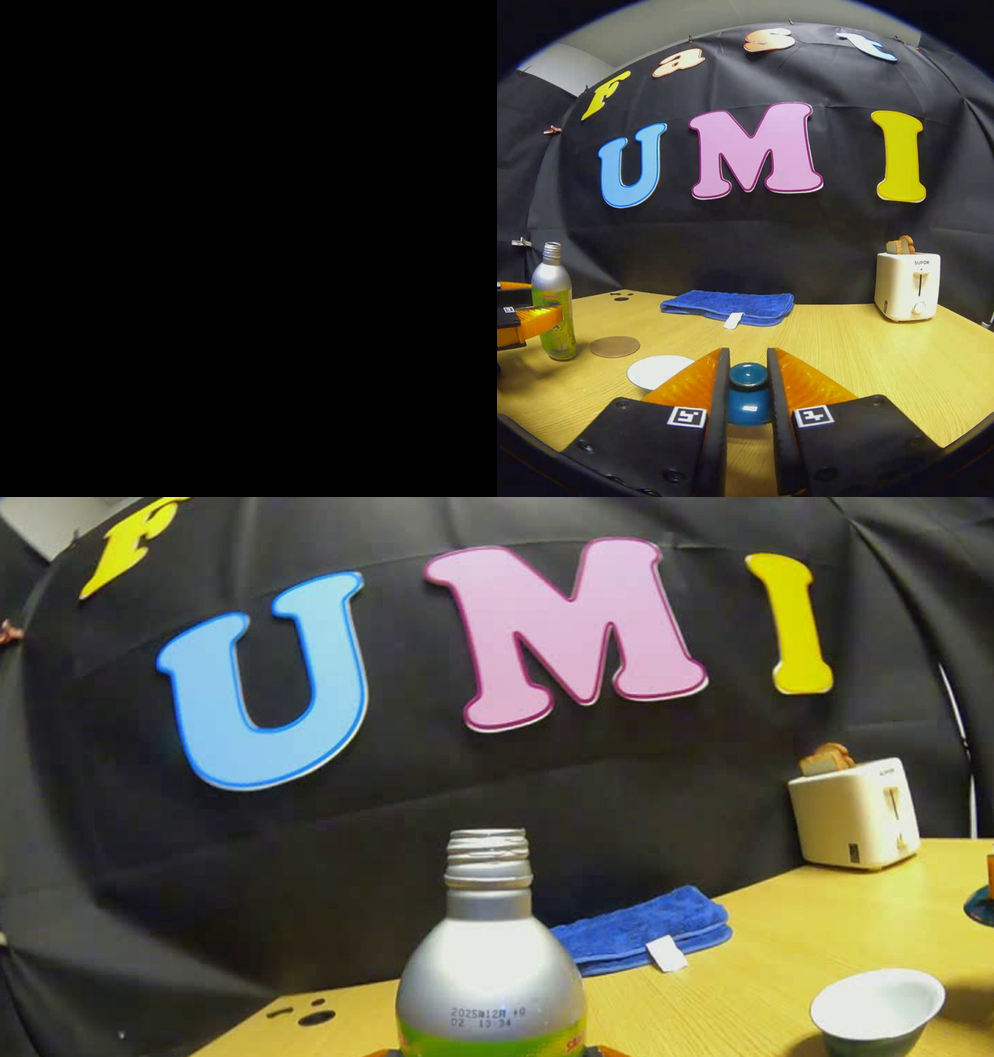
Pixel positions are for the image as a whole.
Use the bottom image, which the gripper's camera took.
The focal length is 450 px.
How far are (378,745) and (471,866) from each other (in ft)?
1.53

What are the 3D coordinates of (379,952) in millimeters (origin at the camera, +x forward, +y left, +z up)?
(561, 166, -275)

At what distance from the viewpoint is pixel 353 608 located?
564 millimetres

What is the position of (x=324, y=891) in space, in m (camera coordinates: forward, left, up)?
(0.554, 0.236, -0.170)

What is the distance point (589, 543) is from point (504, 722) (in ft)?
1.23

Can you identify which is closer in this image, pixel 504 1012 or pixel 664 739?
pixel 504 1012

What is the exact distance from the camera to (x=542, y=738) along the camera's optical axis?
0.58m

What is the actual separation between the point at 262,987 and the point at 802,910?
793 mm

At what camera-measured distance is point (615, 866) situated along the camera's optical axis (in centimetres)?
59.1

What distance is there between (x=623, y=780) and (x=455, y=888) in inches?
20.13

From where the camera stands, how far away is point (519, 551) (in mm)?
590

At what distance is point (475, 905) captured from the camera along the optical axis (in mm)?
120

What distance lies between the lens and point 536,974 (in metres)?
0.11

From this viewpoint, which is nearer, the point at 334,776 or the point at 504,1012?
the point at 504,1012

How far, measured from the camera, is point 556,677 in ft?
1.90

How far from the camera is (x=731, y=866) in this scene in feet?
2.02

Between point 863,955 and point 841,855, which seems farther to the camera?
point 841,855
